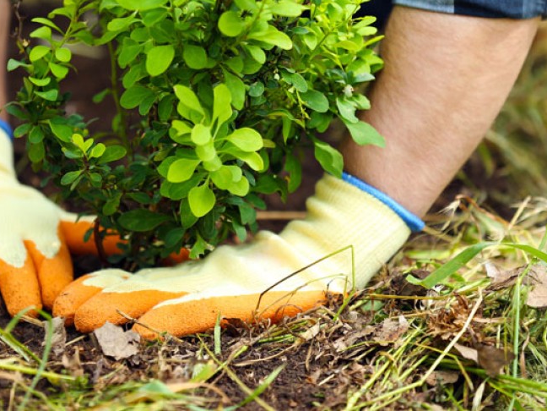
How long is the gardening glove near column 253, row 269 (inches)? 9.7
